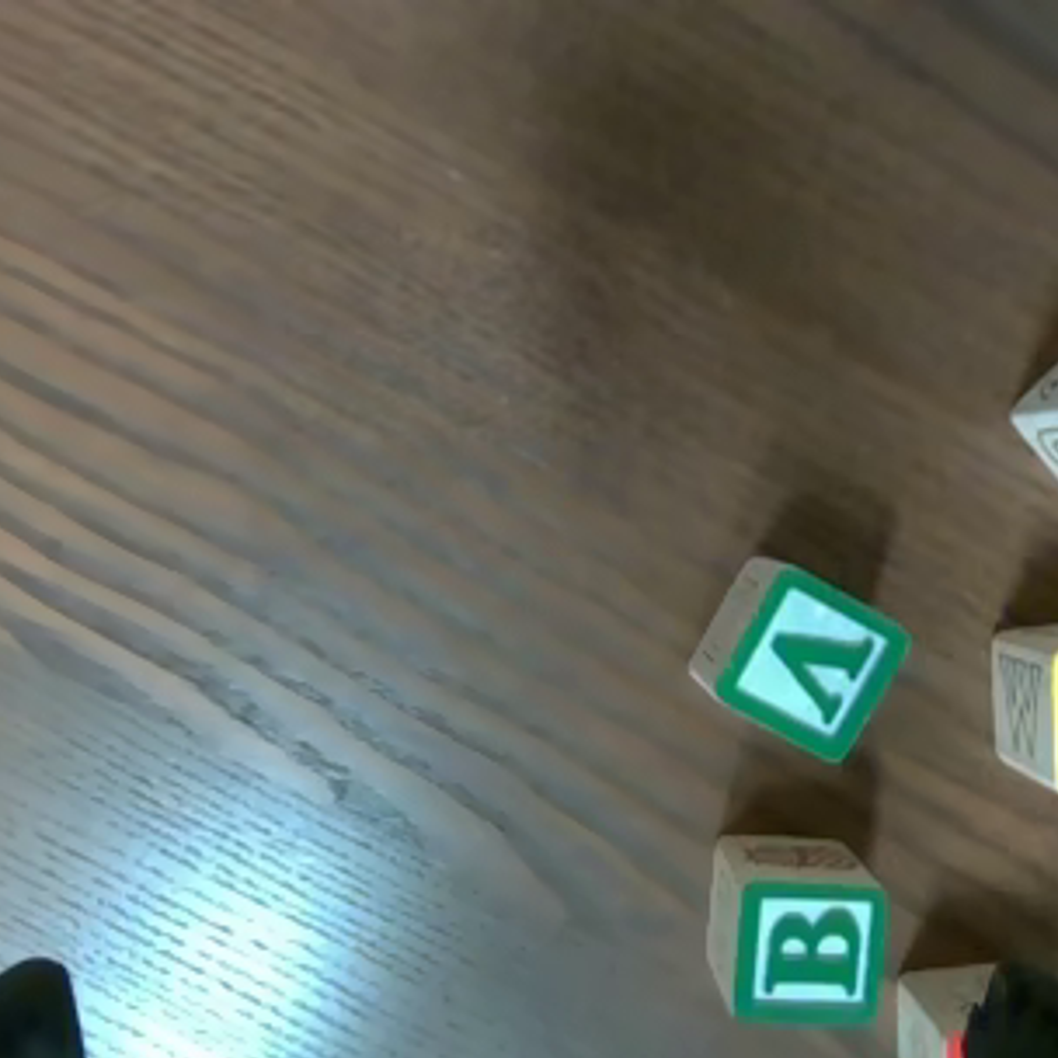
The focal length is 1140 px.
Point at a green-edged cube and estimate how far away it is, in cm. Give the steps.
Pixel: (798, 659)
Endpoints: (762, 722), (836, 588)
Size in pixels = sqrt((836 - 762)**2 + (722 - 588)**2) = 153 px
Real size ~ 3.0 cm
Distance = focal length * real size / size in pixels = 1140 * 3.0 / 153 = 22.4 cm
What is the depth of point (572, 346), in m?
0.24
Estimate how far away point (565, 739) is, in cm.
25.5
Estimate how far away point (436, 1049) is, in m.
0.26
